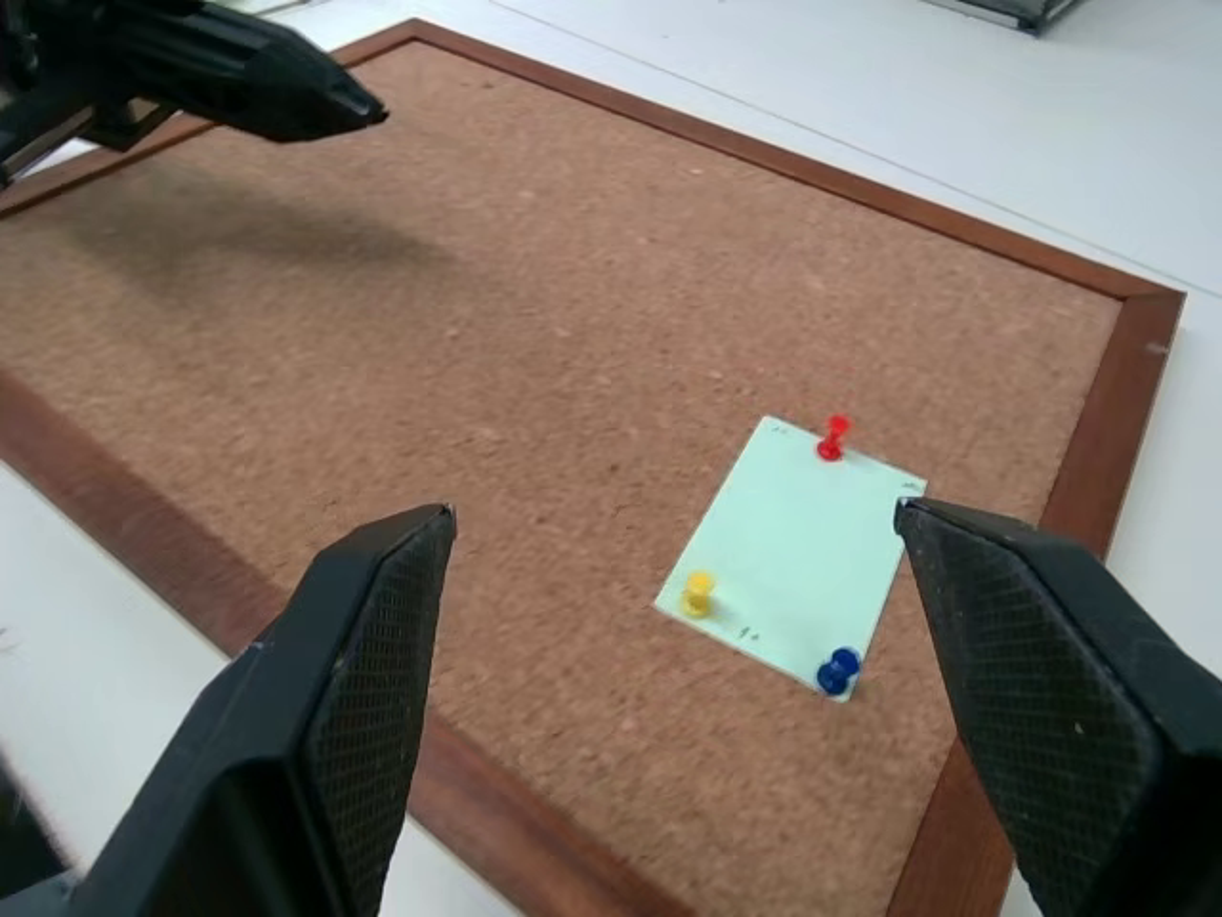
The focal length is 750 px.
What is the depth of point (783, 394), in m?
0.238
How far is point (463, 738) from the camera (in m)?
0.165
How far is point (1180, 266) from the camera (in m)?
0.309
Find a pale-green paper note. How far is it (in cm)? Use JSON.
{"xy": [793, 549], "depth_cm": 20.0}
